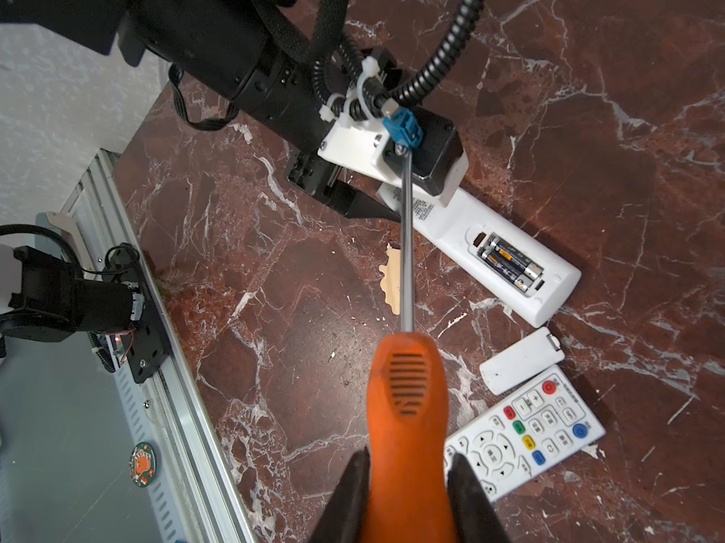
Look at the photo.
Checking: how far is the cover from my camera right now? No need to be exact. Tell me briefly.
Approximately 239mm.
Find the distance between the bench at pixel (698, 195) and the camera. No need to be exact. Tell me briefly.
215mm.
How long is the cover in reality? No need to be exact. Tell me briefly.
62mm end to end.
